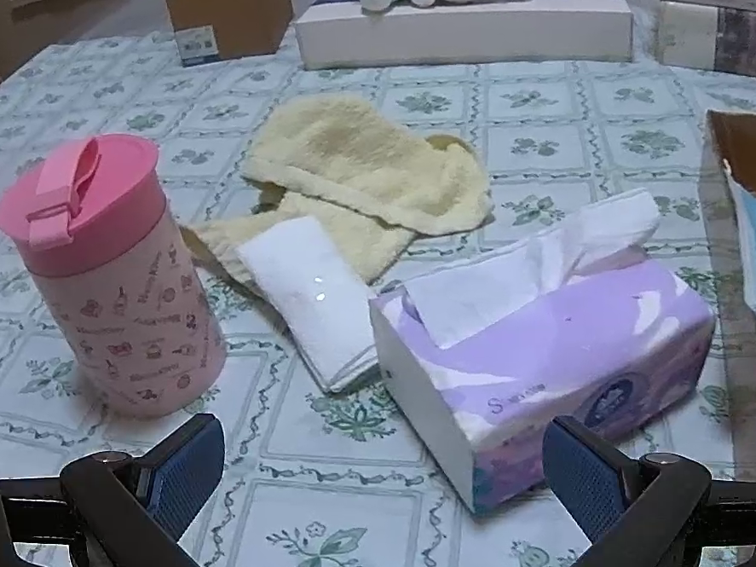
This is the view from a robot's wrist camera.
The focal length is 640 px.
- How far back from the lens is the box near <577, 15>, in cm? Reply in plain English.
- Along the camera's viewing axis, the box near <577, 15> is 57.2 centimetres out.
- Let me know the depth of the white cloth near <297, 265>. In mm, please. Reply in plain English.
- Along the camera's viewing axis, the white cloth near <297, 265> is 359 millimetres out.
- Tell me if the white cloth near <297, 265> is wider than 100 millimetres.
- No.
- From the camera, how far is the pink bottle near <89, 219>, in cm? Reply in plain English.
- The depth of the pink bottle near <89, 219> is 25.4 centimetres.
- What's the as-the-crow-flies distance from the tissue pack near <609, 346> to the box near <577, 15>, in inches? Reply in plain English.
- distance from the tissue pack near <609, 346> to the box near <577, 15> is roughly 17.4 inches
